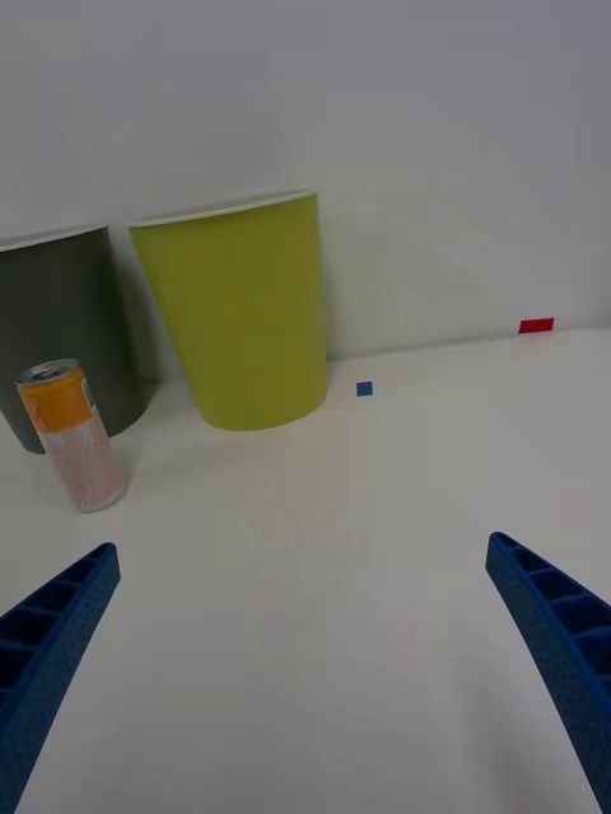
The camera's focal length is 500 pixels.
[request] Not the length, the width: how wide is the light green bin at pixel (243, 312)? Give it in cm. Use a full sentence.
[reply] The light green bin at pixel (243, 312) is approximately 17.0 cm in width.
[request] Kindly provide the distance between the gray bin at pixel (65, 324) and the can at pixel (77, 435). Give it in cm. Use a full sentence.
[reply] Measured in 3D, the distance from the gray bin at pixel (65, 324) to the can is 15.2 cm.
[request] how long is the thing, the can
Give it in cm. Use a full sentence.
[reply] Tip to tip, the can measures about 13.9 cm.
